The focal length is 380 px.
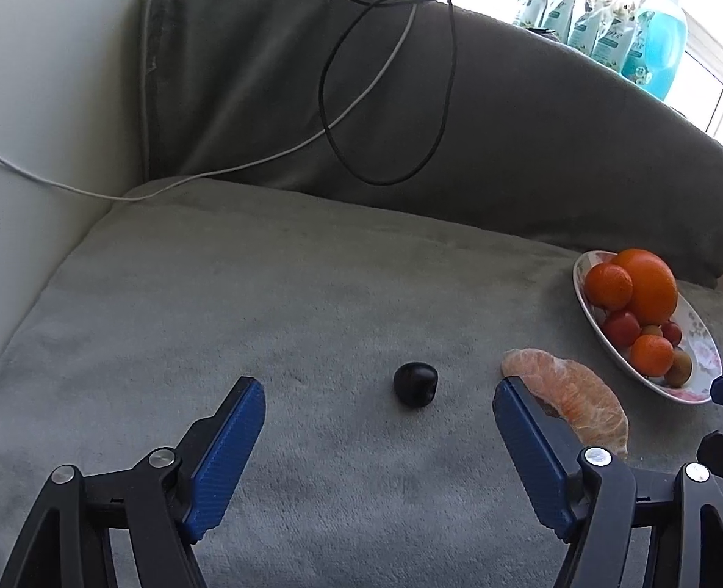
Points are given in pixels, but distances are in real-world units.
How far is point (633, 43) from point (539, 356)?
2.439 ft

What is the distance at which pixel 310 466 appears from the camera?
158mm

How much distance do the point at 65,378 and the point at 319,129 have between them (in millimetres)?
272

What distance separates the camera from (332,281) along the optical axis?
251mm

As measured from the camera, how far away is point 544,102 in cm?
27.6

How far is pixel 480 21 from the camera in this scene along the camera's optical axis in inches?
9.23

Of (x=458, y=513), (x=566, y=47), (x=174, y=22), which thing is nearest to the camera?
(x=458, y=513)

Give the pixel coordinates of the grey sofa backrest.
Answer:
(509, 119)

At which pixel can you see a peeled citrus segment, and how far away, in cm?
[577,400], 18.9 cm

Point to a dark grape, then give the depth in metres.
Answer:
[415, 384], 0.189 metres

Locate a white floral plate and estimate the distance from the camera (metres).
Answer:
(701, 346), 0.242 metres

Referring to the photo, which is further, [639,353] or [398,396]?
[639,353]

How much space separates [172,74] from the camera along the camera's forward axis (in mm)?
249

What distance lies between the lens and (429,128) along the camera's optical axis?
30.1cm

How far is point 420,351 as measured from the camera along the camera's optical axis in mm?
223

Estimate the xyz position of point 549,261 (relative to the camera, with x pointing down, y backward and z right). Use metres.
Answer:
(-0.030, -0.323, 0.177)

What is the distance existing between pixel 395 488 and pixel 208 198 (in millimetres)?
260

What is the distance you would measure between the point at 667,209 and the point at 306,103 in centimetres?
42.8

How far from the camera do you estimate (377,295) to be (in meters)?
0.250

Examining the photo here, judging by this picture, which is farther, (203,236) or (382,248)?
(382,248)

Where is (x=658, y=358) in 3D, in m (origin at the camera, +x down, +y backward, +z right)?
(0.049, -0.208, 0.215)
